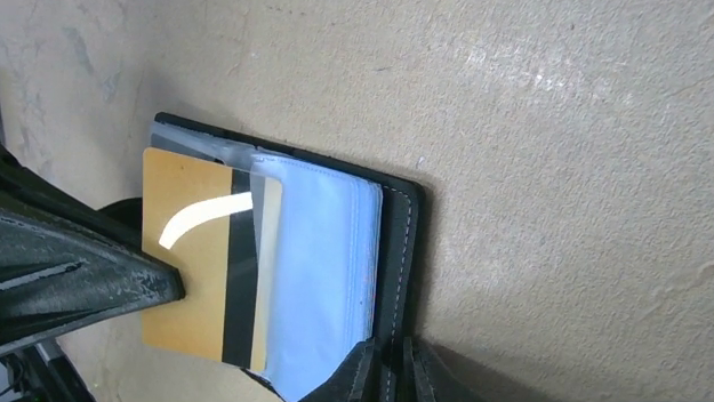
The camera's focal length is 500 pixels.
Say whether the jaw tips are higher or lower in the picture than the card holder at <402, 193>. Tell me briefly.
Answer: In the picture, the jaw tips appear lower than the card holder at <402, 193>.
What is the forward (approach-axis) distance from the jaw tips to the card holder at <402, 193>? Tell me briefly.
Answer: Estimated 2.7 centimetres.
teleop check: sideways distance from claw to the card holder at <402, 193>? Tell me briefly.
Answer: Best guess: 0.4 centimetres right.
